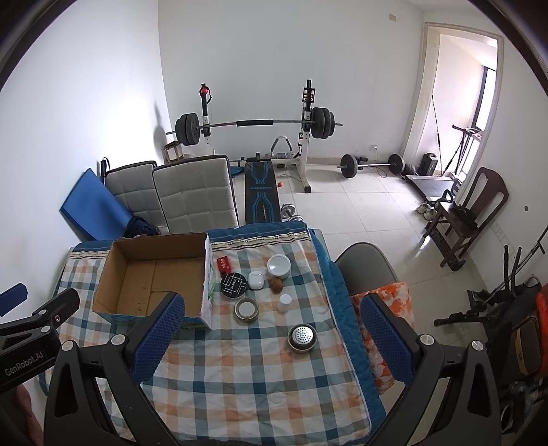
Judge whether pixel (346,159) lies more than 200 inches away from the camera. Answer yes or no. no
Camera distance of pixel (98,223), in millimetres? 822 millimetres
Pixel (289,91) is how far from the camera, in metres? 1.774 metres
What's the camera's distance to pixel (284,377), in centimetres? 40.4 centimetres
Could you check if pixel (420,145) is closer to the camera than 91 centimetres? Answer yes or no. no
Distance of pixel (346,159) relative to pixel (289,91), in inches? 38.8 inches
